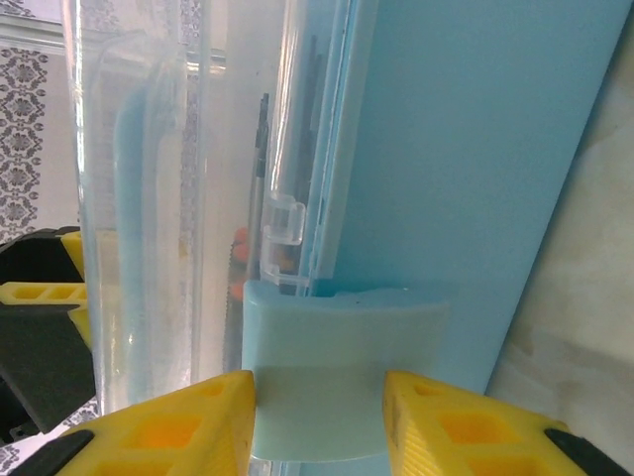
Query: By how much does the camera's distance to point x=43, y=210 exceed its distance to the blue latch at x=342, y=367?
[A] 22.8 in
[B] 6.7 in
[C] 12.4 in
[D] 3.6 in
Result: A
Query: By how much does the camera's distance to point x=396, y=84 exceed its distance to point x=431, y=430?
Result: 0.9 in
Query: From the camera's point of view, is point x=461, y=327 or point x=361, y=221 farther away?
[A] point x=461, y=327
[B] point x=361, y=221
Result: A
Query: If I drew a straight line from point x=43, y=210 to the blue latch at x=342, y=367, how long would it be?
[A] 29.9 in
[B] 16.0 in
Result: A
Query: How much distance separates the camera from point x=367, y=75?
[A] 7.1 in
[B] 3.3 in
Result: B
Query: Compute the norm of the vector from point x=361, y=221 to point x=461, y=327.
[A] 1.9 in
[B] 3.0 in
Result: A
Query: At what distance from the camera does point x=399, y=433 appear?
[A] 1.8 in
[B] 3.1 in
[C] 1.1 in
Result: B
